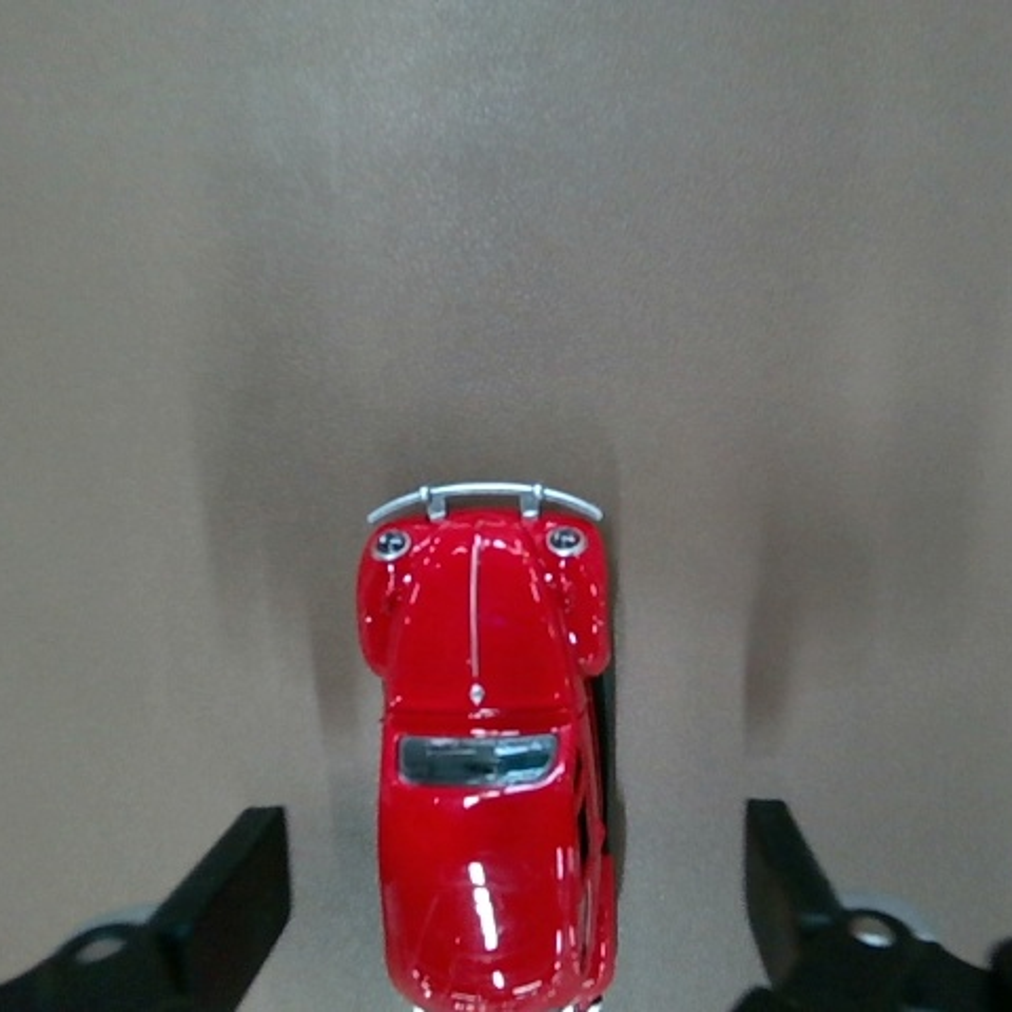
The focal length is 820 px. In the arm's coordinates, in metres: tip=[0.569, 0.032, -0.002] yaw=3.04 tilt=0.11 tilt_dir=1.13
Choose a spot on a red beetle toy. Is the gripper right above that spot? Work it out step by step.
Red beetle toy: at (492, 747)
Going straight down, the gripper lands at: (520, 824)
Error right in the picture ≈ -0.001 m
Error up in the picture ≈ 0.029 m
Picture right, in the arm's axes = (cos(yaw), sin(yaw)) = (cos(3.04), sin(3.04)) = (-0.995, 0.101)
Picture up, in the arm's axes = (-sin(yaw), cos(yaw)) = (-0.101, -0.995)
Move = error right · picture right + error up · picture up = -0.001 · (-0.995, 0.101) + 0.029 · (-0.101, -0.995) = (-0.002, -0.029) m
New position = tip + move = (0.569, 0.032) + (-0.002, -0.029) = (0.567, 0.003) m
Length of the move = √((-0.002)² + (-0.029)²) = 0.029 m
Lined up (within 0.02 m)? 0.029 ≥ 0.02, so no
